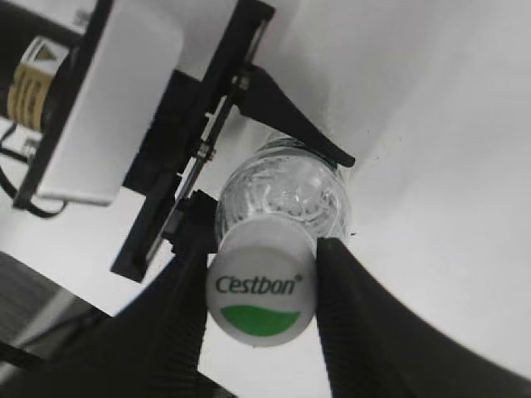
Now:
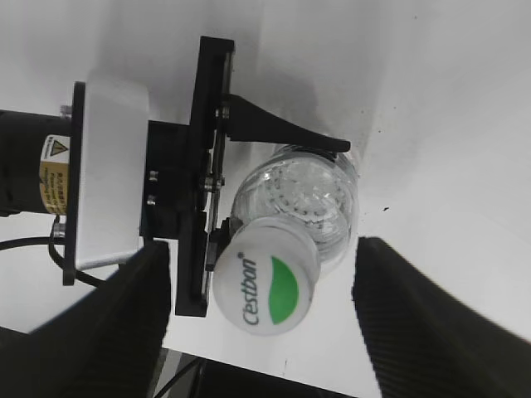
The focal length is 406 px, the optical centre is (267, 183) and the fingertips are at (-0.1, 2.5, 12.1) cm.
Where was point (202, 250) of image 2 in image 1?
[164, 215]
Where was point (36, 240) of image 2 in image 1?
out of view
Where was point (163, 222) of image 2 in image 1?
[140, 173]
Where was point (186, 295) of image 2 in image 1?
[130, 255]
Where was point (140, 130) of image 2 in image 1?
[164, 71]
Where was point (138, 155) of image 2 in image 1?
[153, 99]
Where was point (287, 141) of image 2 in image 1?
[295, 135]
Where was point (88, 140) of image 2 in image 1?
[100, 62]
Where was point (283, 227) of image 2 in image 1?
[297, 235]
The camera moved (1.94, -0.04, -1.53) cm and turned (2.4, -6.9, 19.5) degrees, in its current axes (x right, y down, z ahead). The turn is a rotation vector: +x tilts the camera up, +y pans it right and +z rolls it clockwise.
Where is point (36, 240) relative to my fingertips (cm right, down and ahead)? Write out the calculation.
Match in image 1: out of view, so can't triangulate
Depth by eye: about 28.7 cm
Right of the camera = (x - centre x) * depth / focal length = (36 - 267) * 28.7 / 406 = -16.3 cm
Down from the camera = (y - centre y) * depth / focal length = (240 - 183) * 28.7 / 406 = 4.0 cm
From the fingertips = (right, down, depth) - fingertips = (-16.3, 4.0, 28.7) - (-0.1, 2.5, 12.1) = (-16.2, 1.5, 16.6) cm
Between the fingers? no
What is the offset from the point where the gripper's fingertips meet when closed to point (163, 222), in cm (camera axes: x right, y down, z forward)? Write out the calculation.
Match in image 1: (140, 173)
Lens distortion: small
With the camera's turn undone = (140, 173) rotated by (-2.4, 6.9, -19.5) degrees = (198, 223)
Disparity in x = 198 - 163 = 35 px
Pixels from centre = 198 - 267 = -69 px
Depth = (focal length * move right - pixels from centre * move ahead) / disparity = (406 * 1.94 - (-69) * (-1.53)) / 35 = (787.64 - 105.57) / 35 = 682.07 / 35 = 19.5 cm
Right of the camera = (x - centre x) * depth / focal length = (163 - 267) * 19.5 / 406 = -5.0 cm
Down from the camera = (y - centre y) * depth / focal length = (222 - 183) * 19.5 / 406 = 1.9 cm
From the fingertips = (right, down, depth) - fingertips = (-5.0, 1.9, 19.5) - (-0.1, 2.5, 12.1) = (-4.9, -0.6, 7.4) cm
Between the fingers? no
